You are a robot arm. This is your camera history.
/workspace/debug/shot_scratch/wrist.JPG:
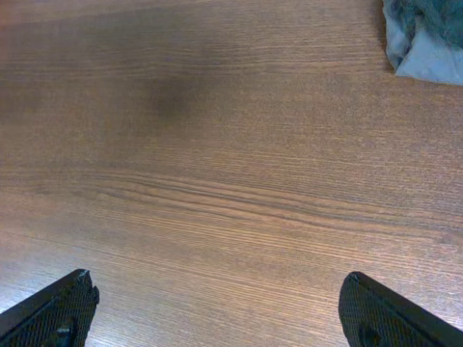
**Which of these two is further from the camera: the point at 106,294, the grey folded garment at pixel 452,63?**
the point at 106,294

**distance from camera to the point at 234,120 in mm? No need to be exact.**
approx. 371 mm

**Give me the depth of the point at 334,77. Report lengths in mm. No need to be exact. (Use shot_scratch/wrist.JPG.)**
approx. 350 mm

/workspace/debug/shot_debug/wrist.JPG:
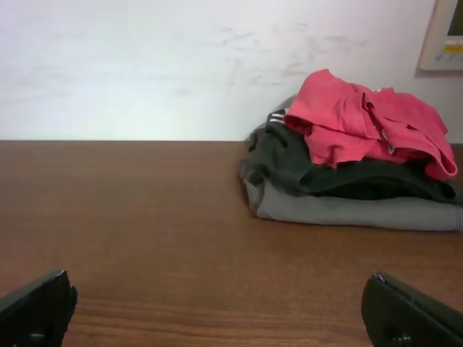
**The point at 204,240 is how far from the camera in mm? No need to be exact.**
approx. 373 mm

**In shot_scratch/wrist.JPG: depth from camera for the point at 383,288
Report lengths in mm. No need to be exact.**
approx. 81 mm

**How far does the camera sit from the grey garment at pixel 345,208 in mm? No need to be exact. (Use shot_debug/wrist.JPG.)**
approx. 388 mm

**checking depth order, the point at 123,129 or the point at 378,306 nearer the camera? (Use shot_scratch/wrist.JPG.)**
the point at 378,306

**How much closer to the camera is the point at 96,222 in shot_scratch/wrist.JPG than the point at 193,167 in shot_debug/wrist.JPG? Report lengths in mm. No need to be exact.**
140 mm

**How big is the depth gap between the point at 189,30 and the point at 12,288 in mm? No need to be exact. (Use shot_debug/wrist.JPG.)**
approx. 229 mm

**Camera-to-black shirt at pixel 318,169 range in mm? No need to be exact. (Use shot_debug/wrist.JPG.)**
approx. 395 mm

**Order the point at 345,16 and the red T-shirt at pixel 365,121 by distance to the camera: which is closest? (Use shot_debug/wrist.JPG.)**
the red T-shirt at pixel 365,121

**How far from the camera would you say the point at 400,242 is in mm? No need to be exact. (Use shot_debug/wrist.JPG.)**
approx. 377 mm

